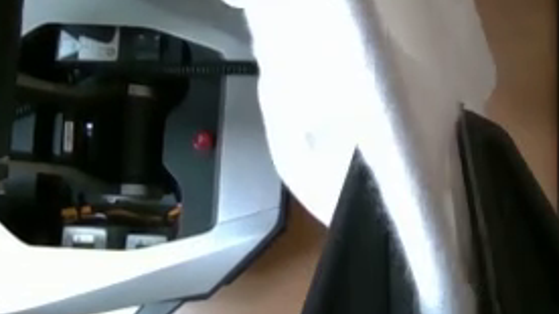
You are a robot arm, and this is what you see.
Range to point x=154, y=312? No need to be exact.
approximately 1059mm
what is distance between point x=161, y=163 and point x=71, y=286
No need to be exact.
approximately 239mm
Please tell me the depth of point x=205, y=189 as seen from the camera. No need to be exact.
approximately 1063mm
